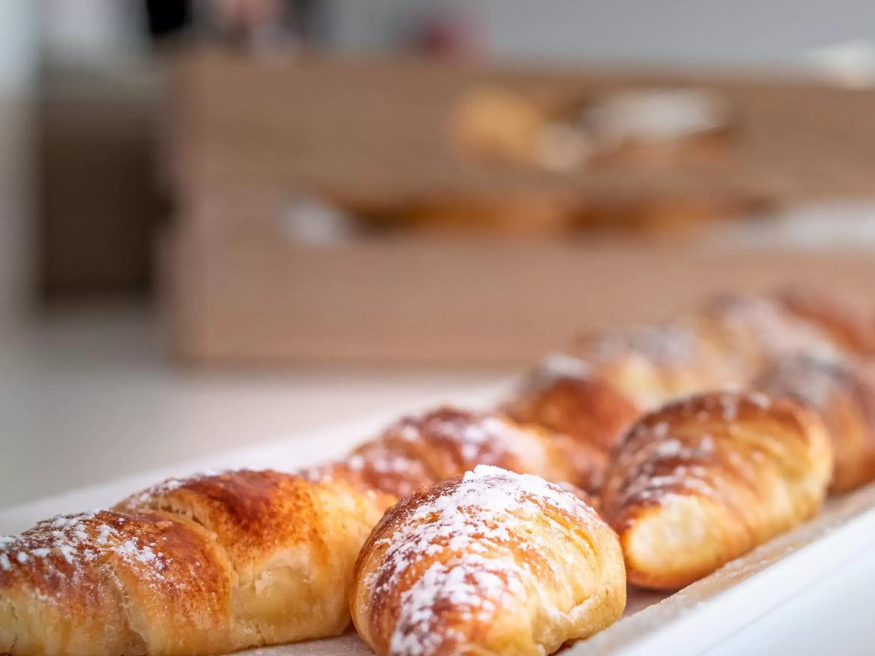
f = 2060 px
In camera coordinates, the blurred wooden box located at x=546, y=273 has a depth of 0.937 m.
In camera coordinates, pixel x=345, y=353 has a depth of 0.939 m.
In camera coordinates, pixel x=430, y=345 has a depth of 0.940 m.
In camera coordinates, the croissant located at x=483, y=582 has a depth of 0.446 m.
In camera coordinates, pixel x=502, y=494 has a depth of 0.471 m.
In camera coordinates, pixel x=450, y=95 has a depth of 0.927 m.
